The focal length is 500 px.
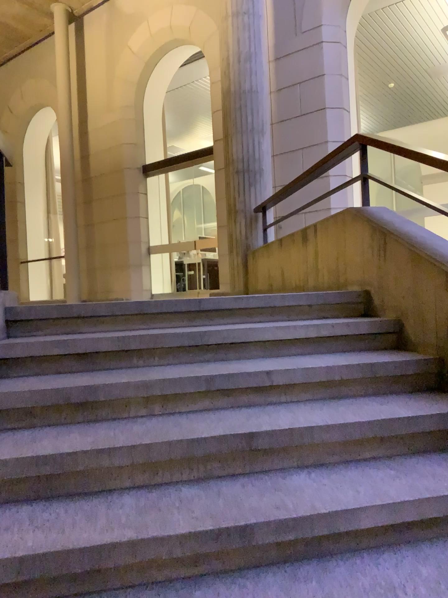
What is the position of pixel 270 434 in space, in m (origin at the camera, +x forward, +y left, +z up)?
(1.74, -0.17, -0.50)

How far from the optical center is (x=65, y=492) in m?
1.59

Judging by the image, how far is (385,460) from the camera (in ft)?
5.83

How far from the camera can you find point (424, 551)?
56.8 inches

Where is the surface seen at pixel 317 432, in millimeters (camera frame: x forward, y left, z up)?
(1786, -338, -501)

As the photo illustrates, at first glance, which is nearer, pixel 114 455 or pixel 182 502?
pixel 182 502

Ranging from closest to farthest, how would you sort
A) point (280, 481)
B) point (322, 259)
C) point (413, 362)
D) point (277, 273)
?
1. point (280, 481)
2. point (413, 362)
3. point (322, 259)
4. point (277, 273)

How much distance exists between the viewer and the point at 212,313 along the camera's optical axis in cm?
267

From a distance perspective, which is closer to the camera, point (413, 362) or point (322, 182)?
point (413, 362)

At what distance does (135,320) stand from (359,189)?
5.26ft

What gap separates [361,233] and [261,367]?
1220mm

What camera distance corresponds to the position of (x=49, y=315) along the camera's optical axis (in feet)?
8.32

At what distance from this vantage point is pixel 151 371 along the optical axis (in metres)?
2.10

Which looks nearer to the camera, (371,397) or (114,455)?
(114,455)

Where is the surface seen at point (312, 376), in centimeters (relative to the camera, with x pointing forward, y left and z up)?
(211, -38, -35)

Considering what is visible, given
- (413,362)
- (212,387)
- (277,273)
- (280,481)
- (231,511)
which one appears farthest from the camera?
(277,273)

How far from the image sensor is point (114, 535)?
4.35 ft

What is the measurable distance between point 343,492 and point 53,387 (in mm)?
1150

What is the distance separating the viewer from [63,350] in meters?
2.30

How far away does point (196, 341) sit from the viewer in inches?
93.4

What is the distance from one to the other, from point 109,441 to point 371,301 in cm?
174

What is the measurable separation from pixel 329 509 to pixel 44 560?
0.78 metres

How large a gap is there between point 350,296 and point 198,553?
1.80 meters
